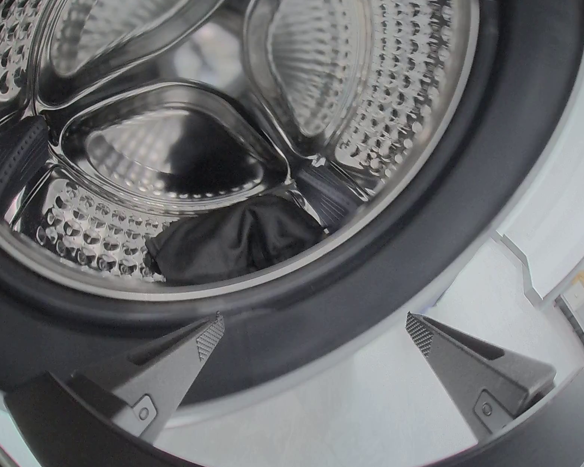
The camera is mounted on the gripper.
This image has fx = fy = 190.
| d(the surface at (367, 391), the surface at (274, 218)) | 18 inches |
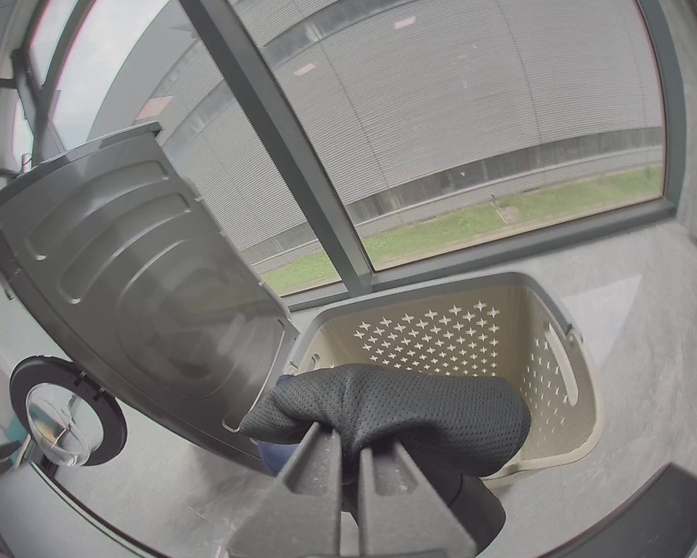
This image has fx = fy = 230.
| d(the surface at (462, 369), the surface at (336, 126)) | 30 inches |
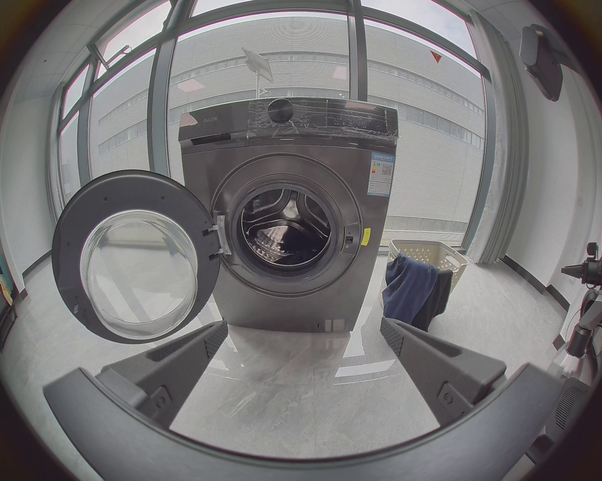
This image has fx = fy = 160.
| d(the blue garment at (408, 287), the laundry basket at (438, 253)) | 17 inches |
